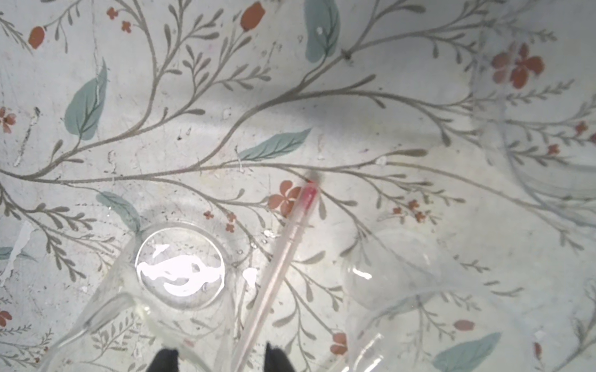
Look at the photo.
> what depth is the point at [410, 356] at
[cm] Tell me briefly.
Roughly 18cm.
> depth of the point at [554, 269]
[cm] Tell me briefly.
17cm, roughly.
> depth of the point at [77, 124]
[cm] Tell me briefly.
Maybe 13cm.
> Check whether the distance from the camera to the point at [425, 70] is below 28cm.
yes
> Camera-to-point at [218, 64] range, in cm? Tell me briefly.
13cm or so.
> How far is the point at [150, 71] from where the picture was taken, in cm? Tell me briefly.
It's roughly 13cm from the lens.
> Distance, the point at [554, 269] to the point at [77, 124], in cm? Tell me briefly.
About 20cm apart.
